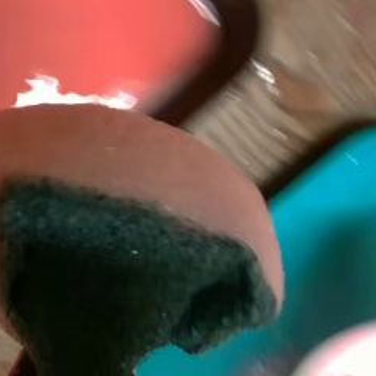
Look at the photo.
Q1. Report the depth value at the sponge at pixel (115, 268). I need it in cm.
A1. about 7.5 centimetres

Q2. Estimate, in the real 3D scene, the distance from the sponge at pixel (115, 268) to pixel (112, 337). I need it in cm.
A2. about 1.0 centimetres

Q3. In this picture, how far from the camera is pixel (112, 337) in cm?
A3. about 7.2 centimetres

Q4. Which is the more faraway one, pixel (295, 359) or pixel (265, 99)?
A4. pixel (295, 359)

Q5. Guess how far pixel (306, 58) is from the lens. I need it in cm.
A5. about 29.3 centimetres

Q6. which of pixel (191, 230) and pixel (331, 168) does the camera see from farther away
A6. pixel (331, 168)

